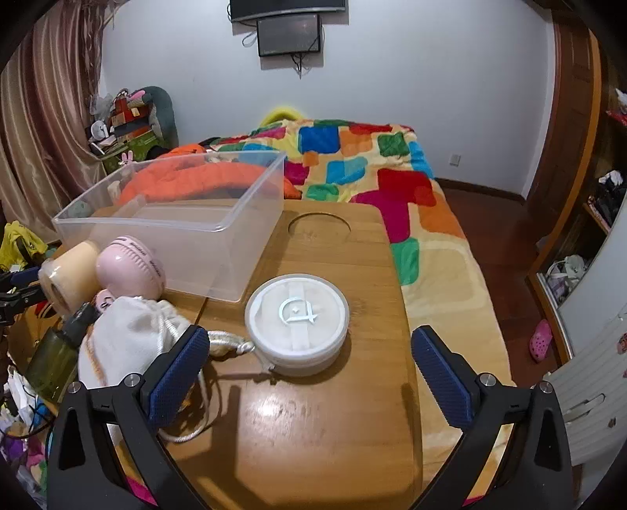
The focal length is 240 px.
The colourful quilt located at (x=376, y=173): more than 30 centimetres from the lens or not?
yes

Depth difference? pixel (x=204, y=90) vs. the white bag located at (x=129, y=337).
Around 123.6 centimetres, I think.

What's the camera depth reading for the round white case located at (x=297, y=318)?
Somewhere near 14.2 centimetres.

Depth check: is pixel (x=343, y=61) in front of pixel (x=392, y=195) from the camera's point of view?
no

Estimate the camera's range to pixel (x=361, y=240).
25.4 centimetres.

